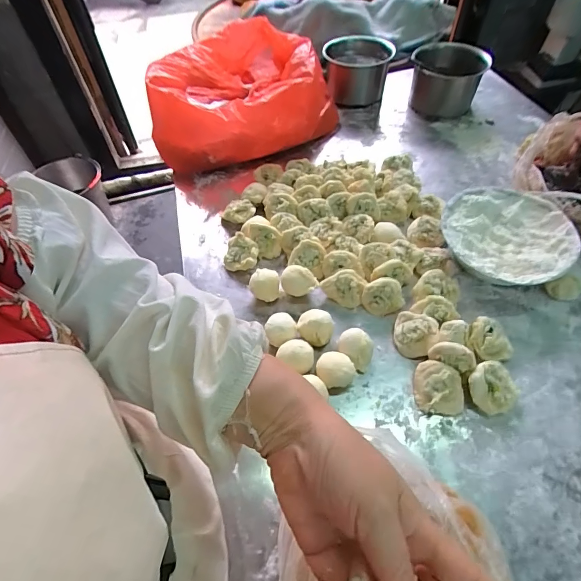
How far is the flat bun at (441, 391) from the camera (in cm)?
44.1
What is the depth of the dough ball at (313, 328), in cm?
48.8
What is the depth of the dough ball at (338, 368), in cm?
45.4
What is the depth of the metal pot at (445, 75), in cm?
79.3
